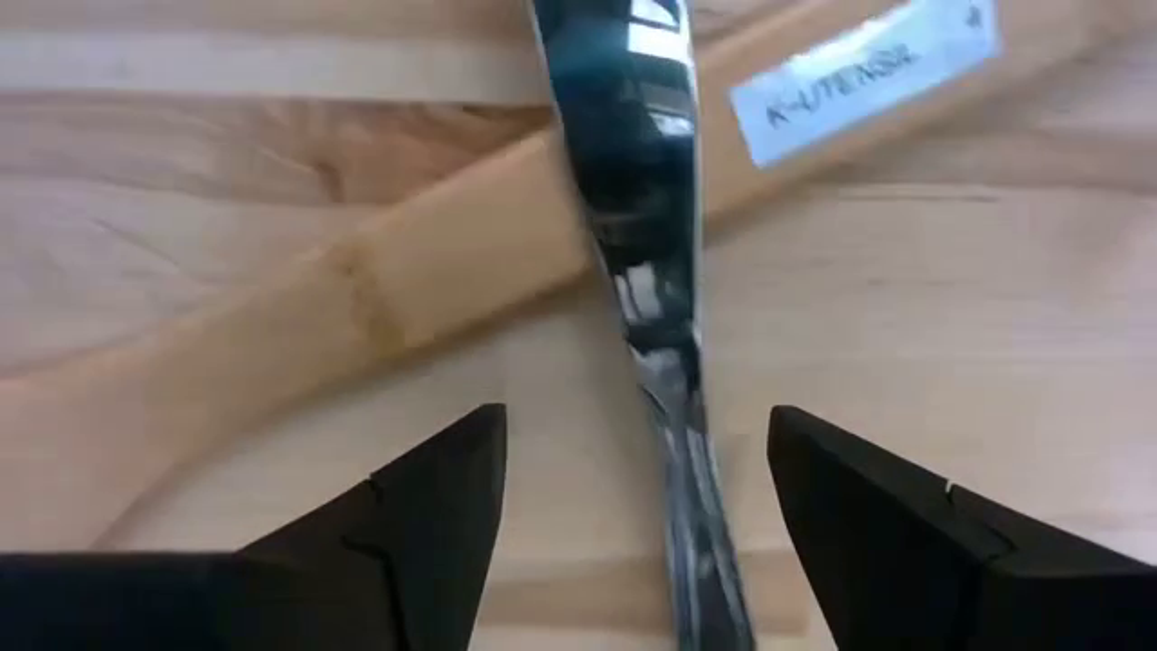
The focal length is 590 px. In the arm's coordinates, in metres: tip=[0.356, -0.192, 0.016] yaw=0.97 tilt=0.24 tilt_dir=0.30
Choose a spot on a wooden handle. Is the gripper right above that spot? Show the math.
Wooden handle: pixel (111, 418)
Going straight down, the gripper lands at: (629, 415)
Gap right in the picture ≈ -0.090 m
Gap up in the picture ≈ 0.010 m
Picture right, in the arm's axes = (cos(yaw), sin(yaw)) = (cos(0.97), sin(0.97)) = (0.565, 0.825)
Picture up, in the arm's axes = (-sin(yaw), cos(yaw)) = (-0.825, 0.565)
Move = gap right × picture right + gap up × picture up = -0.090 × (0.565, 0.825) + 0.010 × (-0.825, 0.565) = (-0.059, -0.069) m
Target = tip + move = (0.356, -0.192) + (-0.059, -0.069) = (0.297, -0.261) m
Length of the move = √((-0.059)² + (-0.069)²) = 0.091 m
Lined up (within 0.02 m)? 0.091 ≥ 0.02, so no
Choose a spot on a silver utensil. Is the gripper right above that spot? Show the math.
Silver utensil: pixel (617, 42)
Going straight down, the gripper lands at: (629, 415)
Gap right in the picture ≈ -0.005 m
Gap up in the picture ≈ 0.066 m
Picture right, in the arm's axes = (cos(yaw), sin(yaw)) = (cos(0.97), sin(0.97)) = (0.565, 0.825)
Picture up, in the arm's axes = (-sin(yaw), cos(yaw)) = (-0.825, 0.565)
Move = gap right × picture right + gap up × picture up = -0.005 × (0.565, 0.825) + 0.066 × (-0.825, 0.565) = (-0.057, 0.033) m
Target = tip + move = (0.356, -0.192) + (-0.057, 0.033) = (0.299, -0.159) m
Length of the move = √((-0.057)² + 0.033²) = 0.066 m
Lined up (within 0.02 m)? 0.066 ≥ 0.02, so no
